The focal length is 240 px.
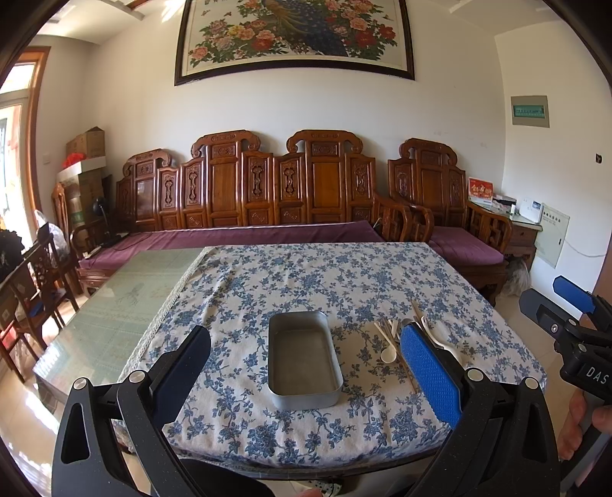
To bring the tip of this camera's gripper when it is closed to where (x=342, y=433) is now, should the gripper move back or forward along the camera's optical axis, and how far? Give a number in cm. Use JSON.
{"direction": "forward", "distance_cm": 16.7}

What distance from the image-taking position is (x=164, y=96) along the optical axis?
49.68 inches

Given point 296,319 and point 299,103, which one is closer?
point 296,319

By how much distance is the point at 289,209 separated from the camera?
1571mm

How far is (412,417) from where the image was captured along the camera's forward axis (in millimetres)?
309

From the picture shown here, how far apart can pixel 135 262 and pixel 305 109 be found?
1410mm

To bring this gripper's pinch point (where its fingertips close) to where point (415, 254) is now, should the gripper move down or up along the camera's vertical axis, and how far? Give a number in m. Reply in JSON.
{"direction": "up", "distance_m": 0.060}

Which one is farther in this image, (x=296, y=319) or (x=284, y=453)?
(x=296, y=319)

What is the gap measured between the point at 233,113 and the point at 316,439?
1.809 m

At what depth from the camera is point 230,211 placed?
1.566 meters

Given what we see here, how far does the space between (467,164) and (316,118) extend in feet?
4.258

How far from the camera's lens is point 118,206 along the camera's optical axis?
4.951 ft

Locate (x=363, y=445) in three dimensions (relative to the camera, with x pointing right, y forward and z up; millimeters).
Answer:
(90, 273, -288)

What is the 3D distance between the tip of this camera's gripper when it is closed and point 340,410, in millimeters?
312

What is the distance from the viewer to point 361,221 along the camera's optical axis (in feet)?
5.135

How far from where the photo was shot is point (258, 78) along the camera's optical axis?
1283 millimetres

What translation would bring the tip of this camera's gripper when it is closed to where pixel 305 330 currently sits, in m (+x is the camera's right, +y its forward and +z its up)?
(-0.001, 0.392, -0.126)

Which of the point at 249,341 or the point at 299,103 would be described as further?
the point at 299,103

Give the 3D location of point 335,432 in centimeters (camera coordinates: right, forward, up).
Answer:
(4.7, 30.0, -27.6)

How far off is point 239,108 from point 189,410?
1.737m

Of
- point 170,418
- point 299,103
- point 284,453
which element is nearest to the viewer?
point 170,418

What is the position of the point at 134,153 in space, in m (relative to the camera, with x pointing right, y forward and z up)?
(-1.431, 1.432, 0.897)

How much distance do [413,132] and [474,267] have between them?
1.076m

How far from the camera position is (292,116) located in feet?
4.654

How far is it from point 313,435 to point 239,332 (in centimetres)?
29.5

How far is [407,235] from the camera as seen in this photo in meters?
1.069

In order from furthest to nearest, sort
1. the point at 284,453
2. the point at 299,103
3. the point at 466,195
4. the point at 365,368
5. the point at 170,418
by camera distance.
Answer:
the point at 466,195
the point at 299,103
the point at 365,368
the point at 284,453
the point at 170,418
